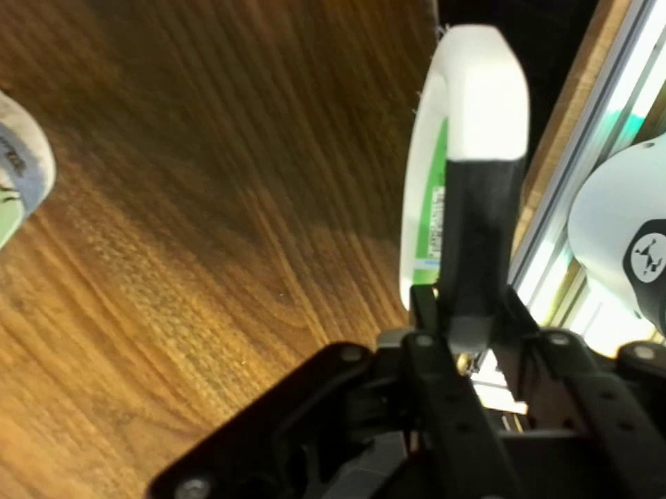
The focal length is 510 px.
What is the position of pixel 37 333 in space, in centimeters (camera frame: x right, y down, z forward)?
(-14.9, 4.2, 27.0)

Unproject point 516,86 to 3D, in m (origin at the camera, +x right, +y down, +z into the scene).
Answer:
(0.045, -0.040, 0.122)

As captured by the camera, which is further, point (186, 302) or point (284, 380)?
point (186, 302)

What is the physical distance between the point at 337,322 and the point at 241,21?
0.146 m

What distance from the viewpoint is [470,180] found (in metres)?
0.126

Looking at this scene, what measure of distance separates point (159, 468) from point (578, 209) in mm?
401

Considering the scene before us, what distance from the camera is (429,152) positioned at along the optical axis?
0.174 m

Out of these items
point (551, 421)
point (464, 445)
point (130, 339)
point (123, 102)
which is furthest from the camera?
point (130, 339)

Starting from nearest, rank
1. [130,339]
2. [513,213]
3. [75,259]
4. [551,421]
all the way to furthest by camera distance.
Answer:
[551,421] → [513,213] → [75,259] → [130,339]

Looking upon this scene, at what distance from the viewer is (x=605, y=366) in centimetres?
11.7

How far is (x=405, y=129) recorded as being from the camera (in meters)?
0.216

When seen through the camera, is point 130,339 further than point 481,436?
Yes

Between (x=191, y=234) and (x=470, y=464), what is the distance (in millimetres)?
192

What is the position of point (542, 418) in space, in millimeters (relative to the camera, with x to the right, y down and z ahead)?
(49, 40, 116)

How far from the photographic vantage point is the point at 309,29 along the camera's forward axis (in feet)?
0.655

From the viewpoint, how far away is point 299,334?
0.269m

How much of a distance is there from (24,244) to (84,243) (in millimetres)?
27

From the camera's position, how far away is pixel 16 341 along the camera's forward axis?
0.273m

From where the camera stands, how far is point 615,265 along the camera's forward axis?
0.410 meters

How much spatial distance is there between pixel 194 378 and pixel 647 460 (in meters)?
0.245

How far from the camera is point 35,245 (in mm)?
246

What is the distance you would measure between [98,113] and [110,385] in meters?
0.150
